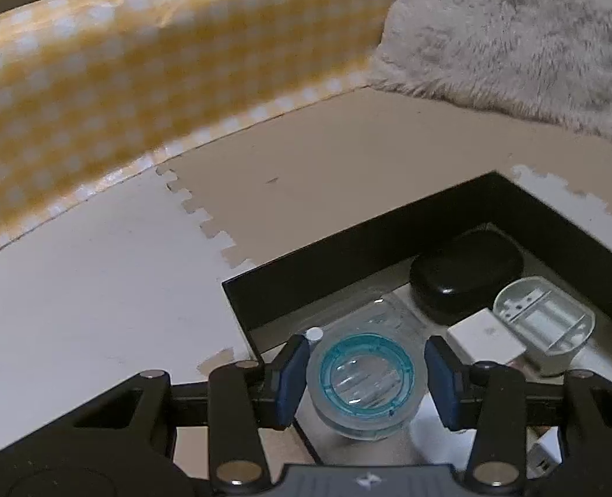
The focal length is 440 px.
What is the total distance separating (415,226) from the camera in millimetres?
272

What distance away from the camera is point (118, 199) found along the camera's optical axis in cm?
44.2

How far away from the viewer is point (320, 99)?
56.7 centimetres

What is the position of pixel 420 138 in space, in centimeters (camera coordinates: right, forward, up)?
(12.5, 46.0, 12.2)

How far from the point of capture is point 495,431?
0.229 ft

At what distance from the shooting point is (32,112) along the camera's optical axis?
1.159 feet

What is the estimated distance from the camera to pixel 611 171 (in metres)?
0.381

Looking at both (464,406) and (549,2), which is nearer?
(464,406)

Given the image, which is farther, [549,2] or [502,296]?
[549,2]

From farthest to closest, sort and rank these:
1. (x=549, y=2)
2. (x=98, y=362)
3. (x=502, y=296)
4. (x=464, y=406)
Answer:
(x=549, y=2)
(x=98, y=362)
(x=502, y=296)
(x=464, y=406)

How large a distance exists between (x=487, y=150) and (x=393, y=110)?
0.146m

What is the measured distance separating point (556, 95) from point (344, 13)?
0.288m

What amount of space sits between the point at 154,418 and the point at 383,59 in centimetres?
58.2

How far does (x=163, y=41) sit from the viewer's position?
1.279 ft

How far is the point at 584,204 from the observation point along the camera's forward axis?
34.5 cm

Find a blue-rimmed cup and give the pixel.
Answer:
(362, 381)

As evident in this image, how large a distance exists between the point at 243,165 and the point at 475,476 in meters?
0.430

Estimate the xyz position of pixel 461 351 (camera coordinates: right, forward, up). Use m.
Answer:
(0.087, 0.231, -0.059)
